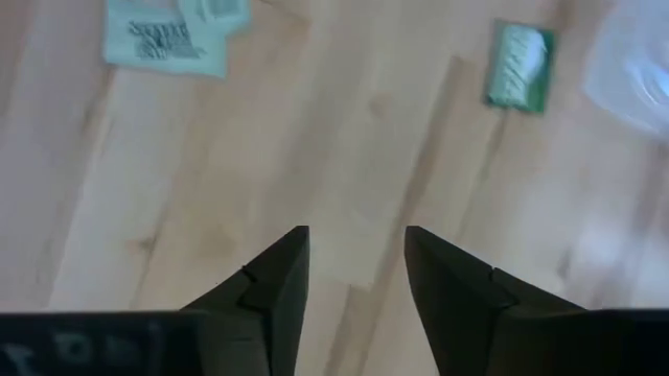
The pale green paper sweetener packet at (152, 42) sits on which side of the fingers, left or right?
Left!
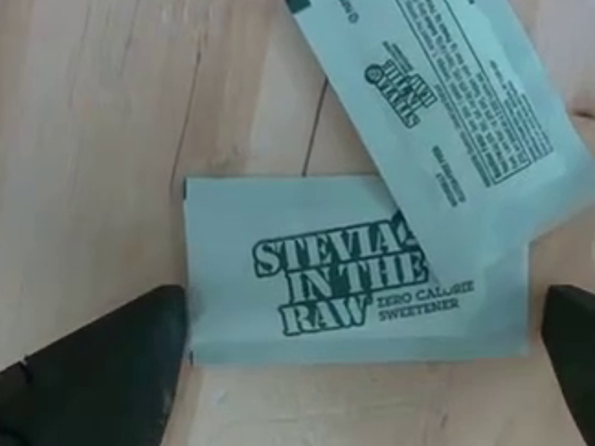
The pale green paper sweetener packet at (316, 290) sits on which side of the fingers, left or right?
Left!
